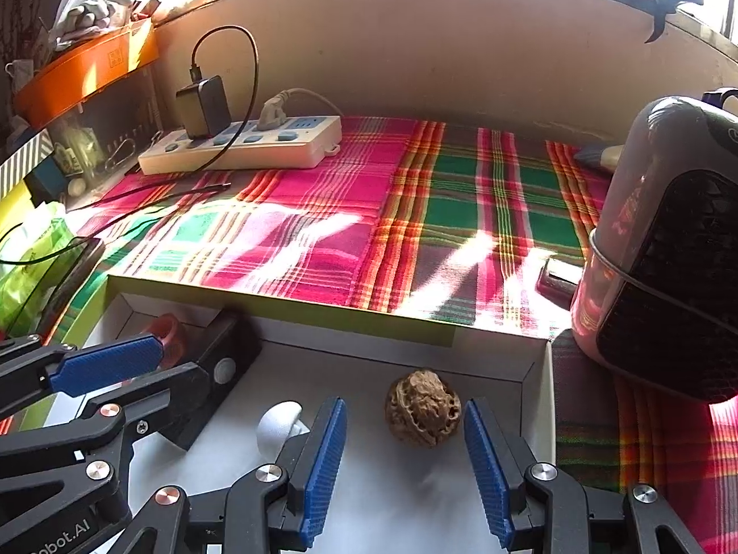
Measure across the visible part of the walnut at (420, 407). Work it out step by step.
Physical span ≈ 2.8 cm
Endpoints: (401, 378), (441, 440)
Apparent span = √((441 - 401)² + (440 - 378)²) = 74 px
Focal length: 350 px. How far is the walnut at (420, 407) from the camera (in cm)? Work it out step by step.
Depth = focal length × physical span / apparent span = 350 × 2.8 / 74 = 13.2 cm
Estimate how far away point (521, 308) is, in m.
0.182
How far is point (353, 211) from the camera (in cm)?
24.1
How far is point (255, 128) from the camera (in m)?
0.305
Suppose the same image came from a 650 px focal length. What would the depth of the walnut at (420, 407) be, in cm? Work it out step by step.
Depth = focal length × physical span / apparent span = 650 × 2.8 / 74 = 24.6 cm
